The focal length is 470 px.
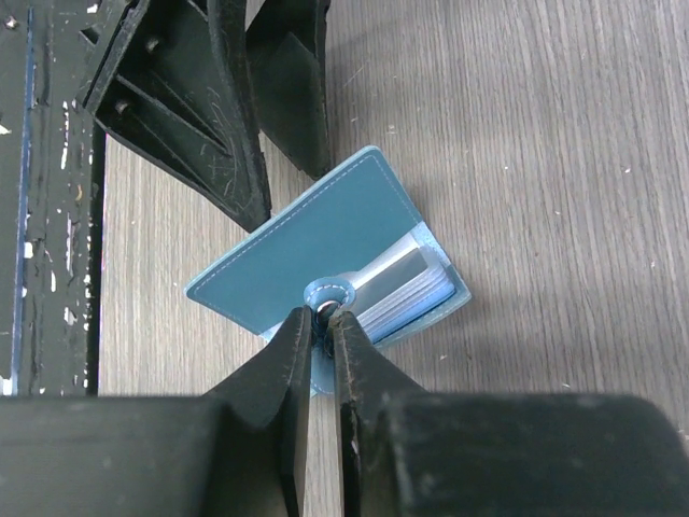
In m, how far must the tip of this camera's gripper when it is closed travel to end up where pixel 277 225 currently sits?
0.050

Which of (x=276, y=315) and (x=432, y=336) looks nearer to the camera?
(x=276, y=315)

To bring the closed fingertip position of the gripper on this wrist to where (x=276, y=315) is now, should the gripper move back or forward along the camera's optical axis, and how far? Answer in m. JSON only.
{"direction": "forward", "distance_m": 0.049}

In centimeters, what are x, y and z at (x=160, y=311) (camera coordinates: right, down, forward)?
(-11.2, 3.3, 28.1)

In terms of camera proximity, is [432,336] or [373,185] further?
[432,336]

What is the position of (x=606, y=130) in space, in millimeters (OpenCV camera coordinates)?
(123, -60, 222)

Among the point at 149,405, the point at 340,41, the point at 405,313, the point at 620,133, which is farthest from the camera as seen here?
the point at 340,41

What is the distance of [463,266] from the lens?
0.764 feet

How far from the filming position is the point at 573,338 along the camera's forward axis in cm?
21.5

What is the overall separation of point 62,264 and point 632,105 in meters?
0.345

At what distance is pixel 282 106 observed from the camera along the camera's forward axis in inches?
9.39

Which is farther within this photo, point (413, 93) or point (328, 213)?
point (413, 93)

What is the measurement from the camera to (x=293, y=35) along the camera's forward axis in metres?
0.222

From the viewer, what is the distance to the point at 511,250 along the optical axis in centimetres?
22.7

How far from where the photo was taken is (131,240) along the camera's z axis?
294 millimetres

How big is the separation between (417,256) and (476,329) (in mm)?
78

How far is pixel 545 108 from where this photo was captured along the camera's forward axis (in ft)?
0.760

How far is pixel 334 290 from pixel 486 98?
155 mm

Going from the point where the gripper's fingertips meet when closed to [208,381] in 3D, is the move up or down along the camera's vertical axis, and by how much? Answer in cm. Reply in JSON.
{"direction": "down", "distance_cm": 5.1}

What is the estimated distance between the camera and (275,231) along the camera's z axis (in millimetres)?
181

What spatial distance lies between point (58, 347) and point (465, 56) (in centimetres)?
30.6

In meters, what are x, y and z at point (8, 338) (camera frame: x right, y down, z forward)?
(-0.231, 0.055, 0.310)

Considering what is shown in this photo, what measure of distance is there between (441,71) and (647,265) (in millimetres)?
138

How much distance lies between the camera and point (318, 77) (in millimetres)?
228

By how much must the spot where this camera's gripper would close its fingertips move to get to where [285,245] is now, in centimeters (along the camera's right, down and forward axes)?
(-1.5, -2.5, 3.3)

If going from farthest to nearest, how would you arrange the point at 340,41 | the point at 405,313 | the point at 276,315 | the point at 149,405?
the point at 340,41
the point at 276,315
the point at 405,313
the point at 149,405

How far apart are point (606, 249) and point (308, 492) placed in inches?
7.46
